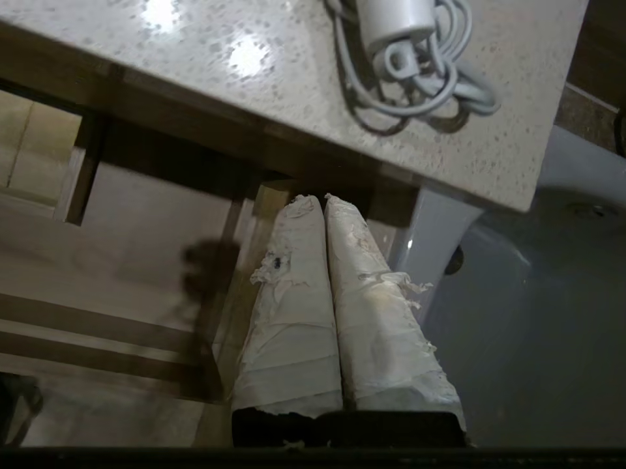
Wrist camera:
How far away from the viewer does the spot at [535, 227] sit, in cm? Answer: roughly 93.4 cm
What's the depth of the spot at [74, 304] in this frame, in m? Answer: roughly 0.691 m
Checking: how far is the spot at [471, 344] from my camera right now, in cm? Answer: roughly 102.3 cm
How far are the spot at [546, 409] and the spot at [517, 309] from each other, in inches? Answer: roughly 9.1 in
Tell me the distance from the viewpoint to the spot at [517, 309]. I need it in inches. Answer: roughly 41.6 in
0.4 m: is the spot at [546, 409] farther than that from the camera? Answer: yep
